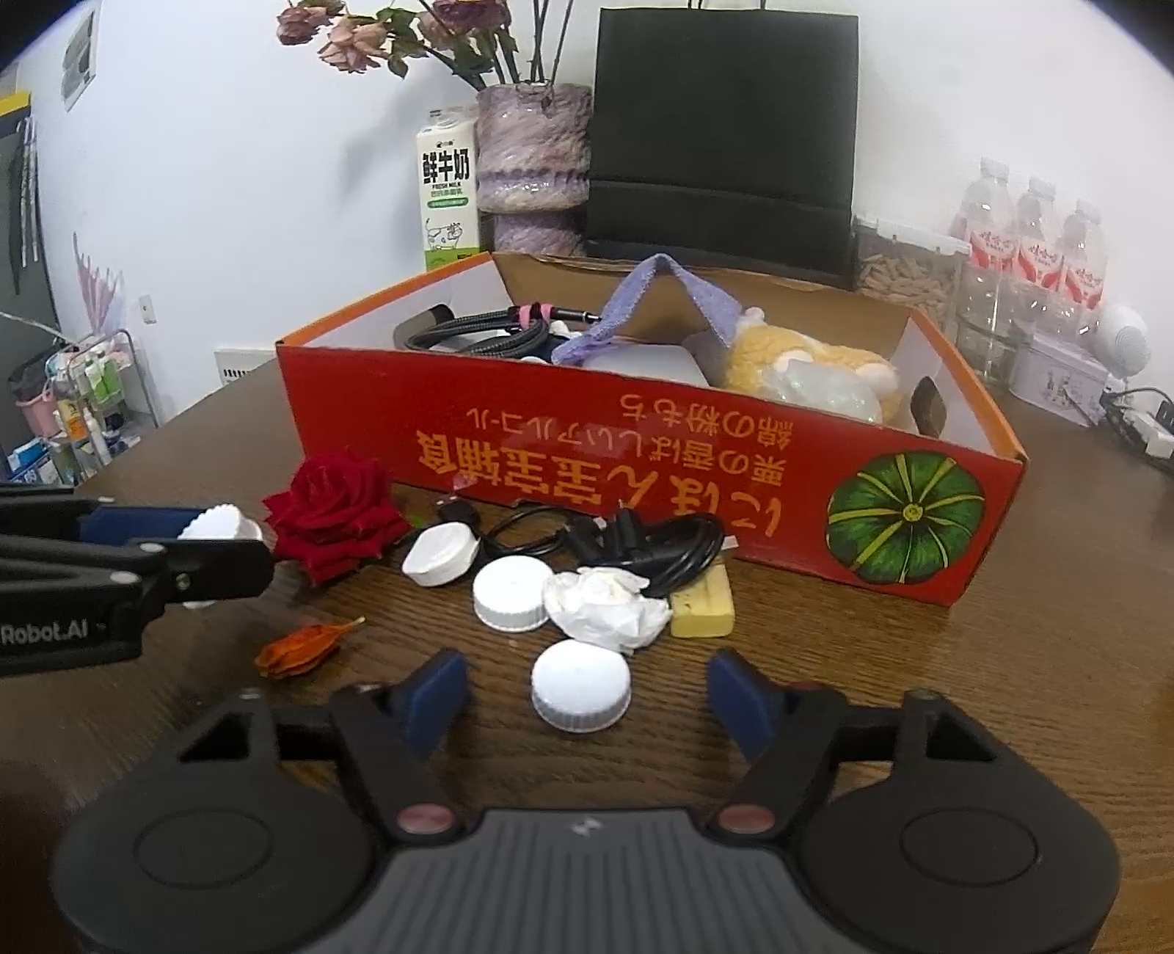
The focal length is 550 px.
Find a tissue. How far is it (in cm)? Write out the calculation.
Location: (596, 604)
Edge pixels: (544, 588), (666, 624)
Size in pixels = √((666 − 544)² + (624 − 588)²) = 127 px
Physical size ≈ 3.9 cm
Distance from the camera = focal length × physical size / size in pixels = 550 × 3.9 / 127 = 16.9 cm
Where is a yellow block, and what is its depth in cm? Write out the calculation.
Location: (703, 607)
Edge pixels: (670, 600), (731, 599)
Size in pixels = √((731 − 670)² + (600 − 599)²) = 61 px
Physical size ≈ 2.1 cm
Distance from the camera = focal length × physical size / size in pixels = 550 × 2.1 / 61 = 18.9 cm
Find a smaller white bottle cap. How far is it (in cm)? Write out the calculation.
Location: (442, 555)
Edge pixels: (422, 586), (461, 523)
Size in pixels = √((461 − 422)² + (586 − 523)²) = 74 px
Physical size ≈ 2.8 cm
Distance from the camera = focal length × physical size / size in pixels = 550 × 2.8 / 74 = 20.8 cm
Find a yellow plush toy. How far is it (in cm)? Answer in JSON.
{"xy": [760, 346], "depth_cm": 25.7}
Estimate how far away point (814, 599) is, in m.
0.193
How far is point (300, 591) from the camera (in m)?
0.196
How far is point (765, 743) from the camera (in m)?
0.095
